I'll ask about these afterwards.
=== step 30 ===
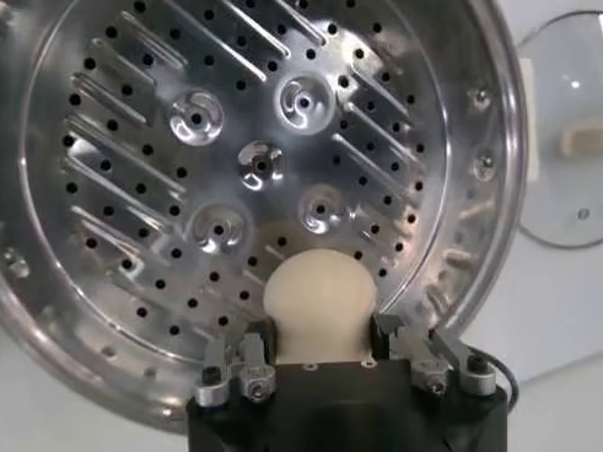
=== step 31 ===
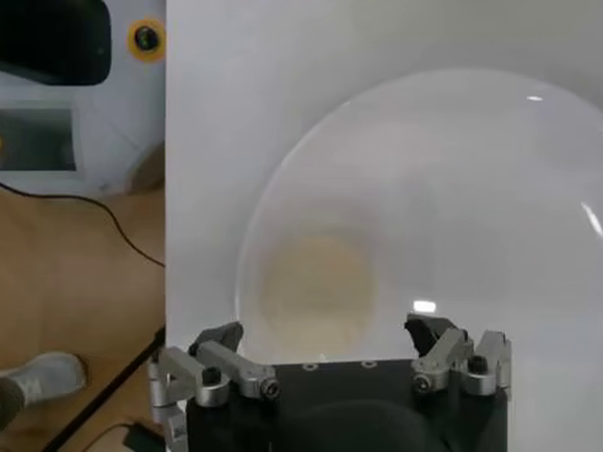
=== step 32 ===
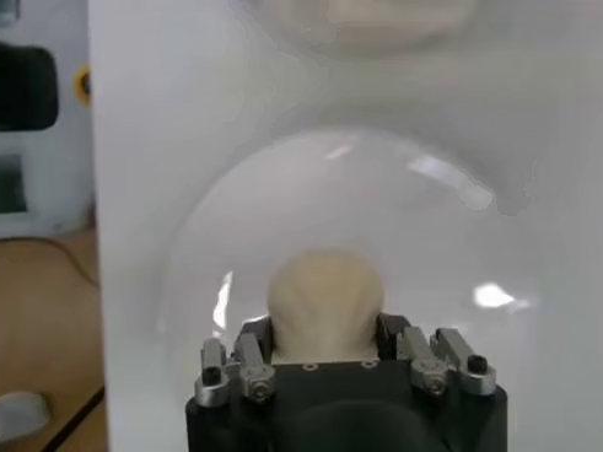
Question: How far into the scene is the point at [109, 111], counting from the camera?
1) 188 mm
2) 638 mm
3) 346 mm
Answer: 3)

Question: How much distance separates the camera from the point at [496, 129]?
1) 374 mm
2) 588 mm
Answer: 1)

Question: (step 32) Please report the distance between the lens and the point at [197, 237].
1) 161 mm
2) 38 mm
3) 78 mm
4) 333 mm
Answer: 4)

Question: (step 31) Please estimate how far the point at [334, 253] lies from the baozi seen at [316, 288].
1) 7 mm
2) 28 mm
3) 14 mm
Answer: 2)

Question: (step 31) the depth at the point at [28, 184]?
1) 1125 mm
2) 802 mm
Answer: 2)

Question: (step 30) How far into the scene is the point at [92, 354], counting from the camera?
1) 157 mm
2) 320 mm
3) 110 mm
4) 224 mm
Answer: 4)

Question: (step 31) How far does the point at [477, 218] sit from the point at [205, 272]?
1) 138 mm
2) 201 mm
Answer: 2)

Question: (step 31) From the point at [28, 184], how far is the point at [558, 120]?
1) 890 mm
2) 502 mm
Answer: 1)

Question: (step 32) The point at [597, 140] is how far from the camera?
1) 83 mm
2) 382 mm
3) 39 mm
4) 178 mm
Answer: 2)

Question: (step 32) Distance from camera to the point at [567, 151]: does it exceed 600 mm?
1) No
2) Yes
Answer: 1)

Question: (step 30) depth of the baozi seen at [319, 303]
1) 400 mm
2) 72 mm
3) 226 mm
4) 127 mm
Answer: 3)

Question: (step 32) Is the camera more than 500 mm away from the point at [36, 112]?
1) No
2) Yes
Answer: 2)

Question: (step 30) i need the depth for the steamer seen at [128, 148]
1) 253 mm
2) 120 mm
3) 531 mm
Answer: 1)

